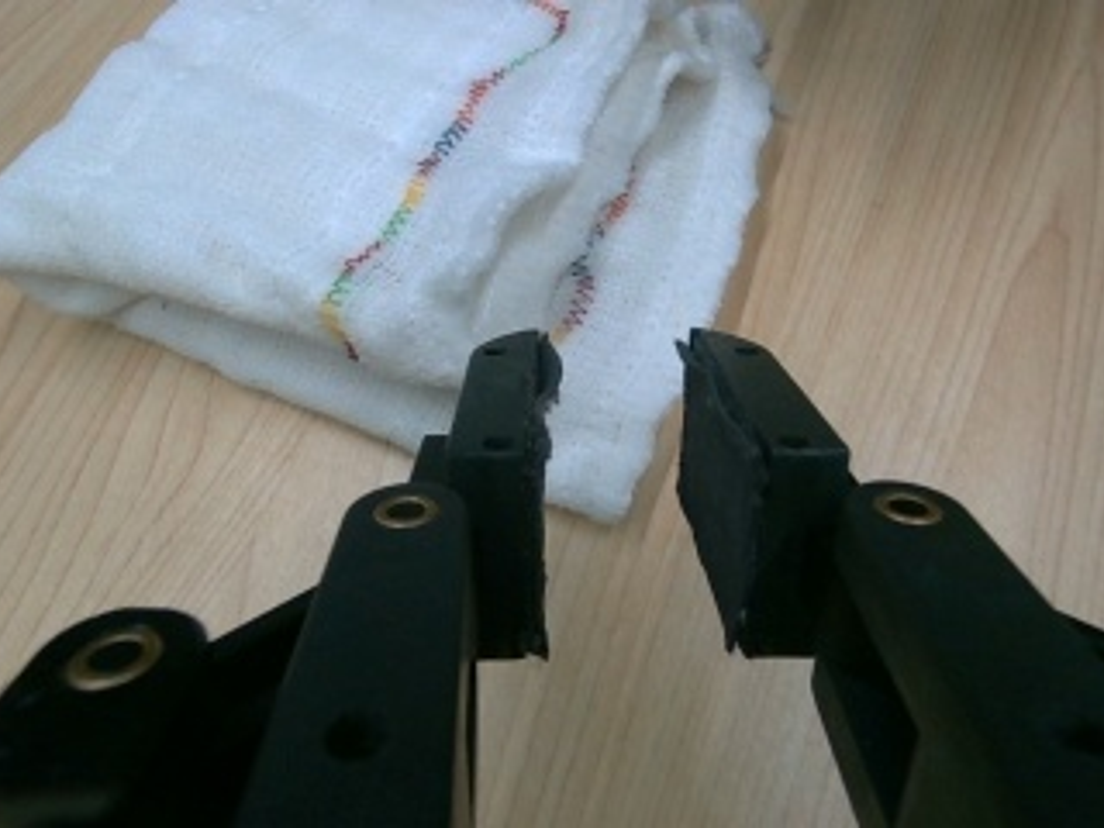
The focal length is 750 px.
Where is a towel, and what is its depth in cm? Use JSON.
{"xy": [343, 184], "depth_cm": 15.1}
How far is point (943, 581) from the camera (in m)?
0.066
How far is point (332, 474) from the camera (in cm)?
15.9
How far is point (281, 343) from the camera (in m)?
0.163
